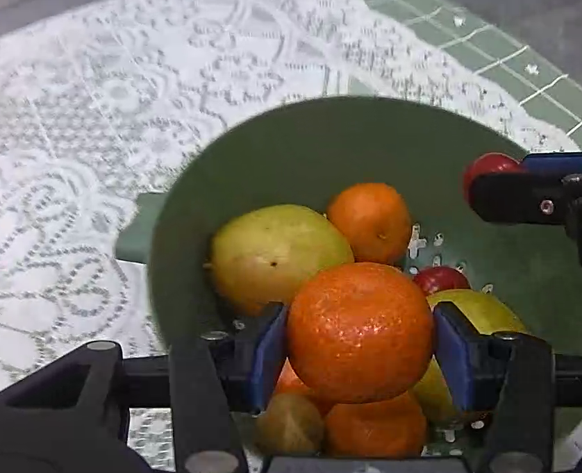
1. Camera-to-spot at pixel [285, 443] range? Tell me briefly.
Estimated at 18.1 cm.
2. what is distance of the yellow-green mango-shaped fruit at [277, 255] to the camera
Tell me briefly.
Estimated at 22.5 cm.
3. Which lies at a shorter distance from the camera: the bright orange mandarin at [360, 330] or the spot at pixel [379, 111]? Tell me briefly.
It's the bright orange mandarin at [360, 330].
